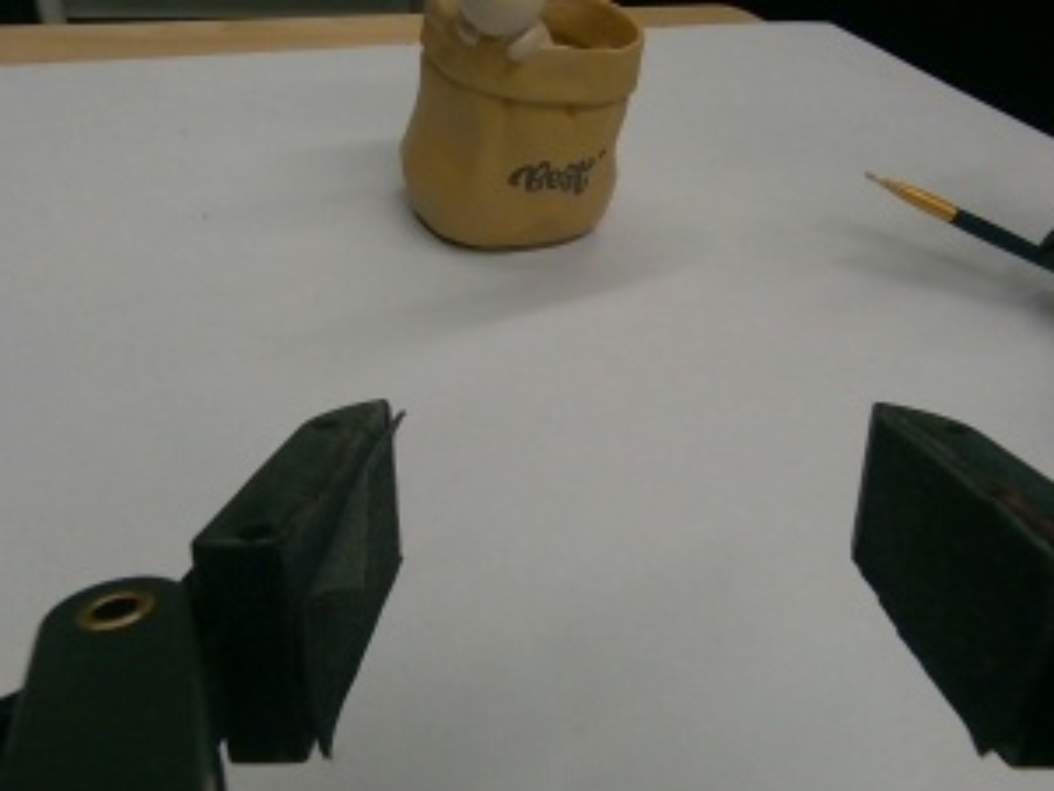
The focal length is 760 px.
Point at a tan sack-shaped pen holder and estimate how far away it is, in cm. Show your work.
Location: (516, 120)
Edge pixels: (416, 104), (617, 136)
Size in the image = sqrt((617 - 416)**2 + (136 - 104)**2) = 204 px
Physical size ~ 7.3 cm
Depth = focal length * physical size / size in the image = 760 * 7.3 / 204 = 27.2 cm
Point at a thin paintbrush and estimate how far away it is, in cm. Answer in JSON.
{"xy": [985, 232], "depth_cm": 33.9}
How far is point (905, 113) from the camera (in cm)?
50.6
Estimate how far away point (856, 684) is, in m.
0.190
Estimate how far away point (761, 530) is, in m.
0.220
